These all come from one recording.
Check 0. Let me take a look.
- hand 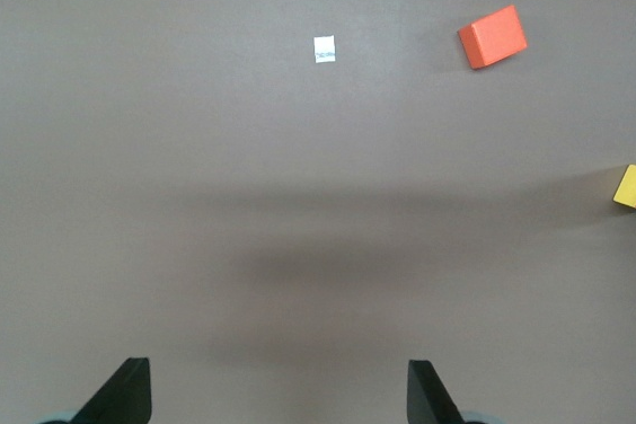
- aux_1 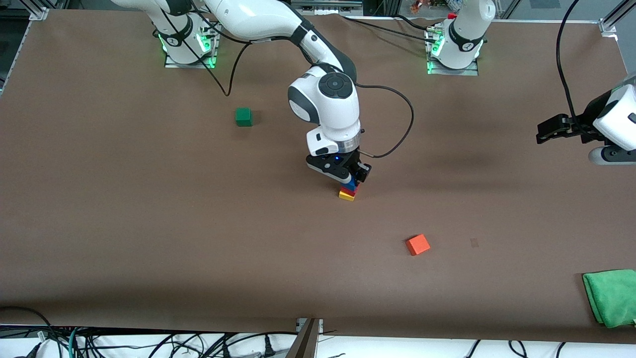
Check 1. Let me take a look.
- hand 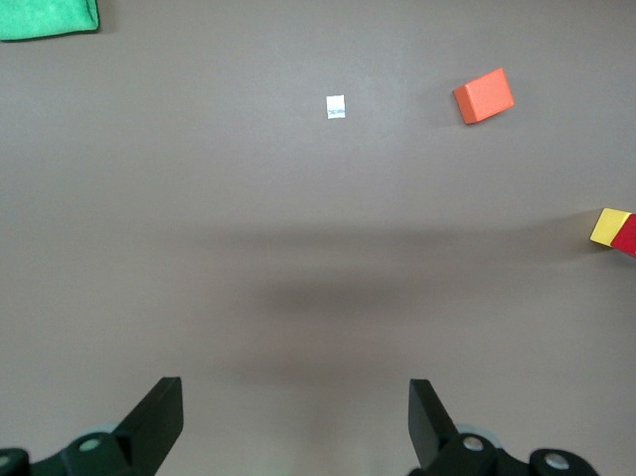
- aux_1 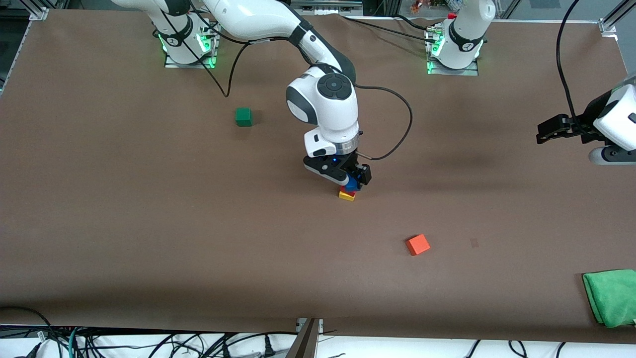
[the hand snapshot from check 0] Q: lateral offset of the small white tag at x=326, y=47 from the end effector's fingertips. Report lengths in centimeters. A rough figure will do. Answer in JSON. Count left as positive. {"left_cm": -3}
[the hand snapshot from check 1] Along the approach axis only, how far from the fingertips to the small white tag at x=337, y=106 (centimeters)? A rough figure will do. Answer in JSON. {"value_cm": 39}
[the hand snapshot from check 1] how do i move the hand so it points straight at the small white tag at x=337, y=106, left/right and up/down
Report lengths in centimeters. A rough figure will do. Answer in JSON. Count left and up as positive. {"left_cm": -3, "up_cm": 22}
